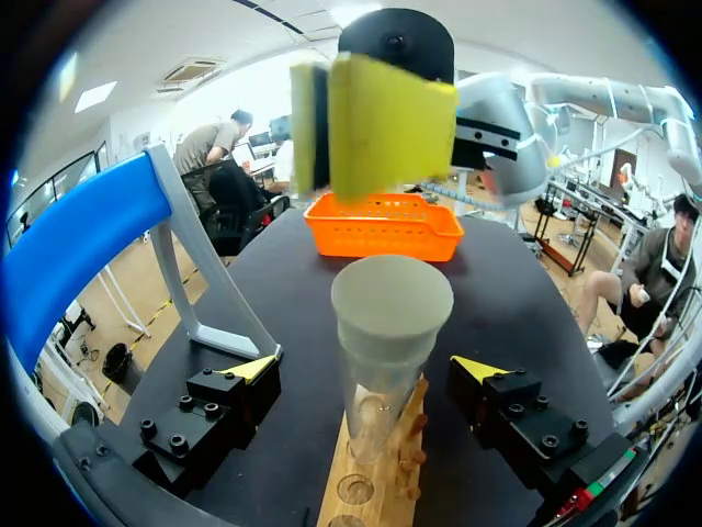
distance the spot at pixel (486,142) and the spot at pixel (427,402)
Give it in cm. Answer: I'd say 24.3 centimeters.
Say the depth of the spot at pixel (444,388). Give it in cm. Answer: Looks like 23.1 centimeters.
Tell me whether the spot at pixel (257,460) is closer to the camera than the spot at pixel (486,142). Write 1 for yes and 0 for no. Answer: 0
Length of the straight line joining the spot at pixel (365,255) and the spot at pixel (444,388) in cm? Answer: That's roughly 28.6 centimeters.
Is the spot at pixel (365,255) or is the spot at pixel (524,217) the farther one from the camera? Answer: The spot at pixel (524,217) is deeper.
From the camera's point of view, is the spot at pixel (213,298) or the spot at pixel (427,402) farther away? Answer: Looks like the spot at pixel (213,298).
